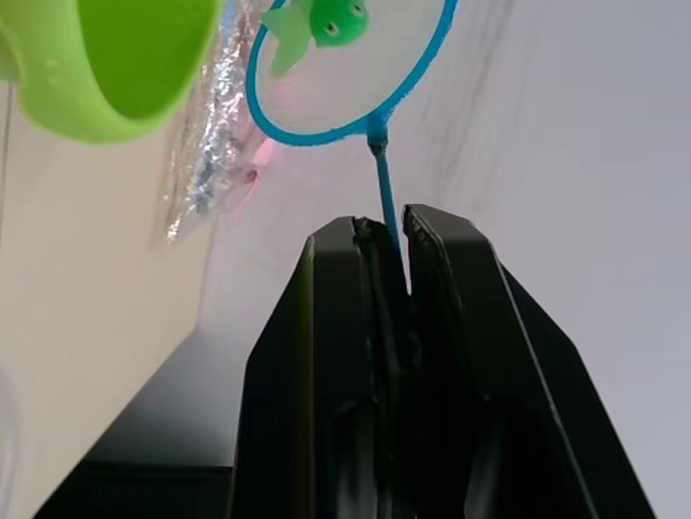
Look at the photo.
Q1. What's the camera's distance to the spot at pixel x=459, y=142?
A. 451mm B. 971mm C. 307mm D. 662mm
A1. D. 662mm

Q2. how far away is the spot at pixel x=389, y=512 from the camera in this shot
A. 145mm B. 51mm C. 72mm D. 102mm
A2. C. 72mm

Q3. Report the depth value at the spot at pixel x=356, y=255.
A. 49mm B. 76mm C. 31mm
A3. B. 76mm

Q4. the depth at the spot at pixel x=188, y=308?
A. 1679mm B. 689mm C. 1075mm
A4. B. 689mm

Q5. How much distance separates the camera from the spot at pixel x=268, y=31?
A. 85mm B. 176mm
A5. B. 176mm

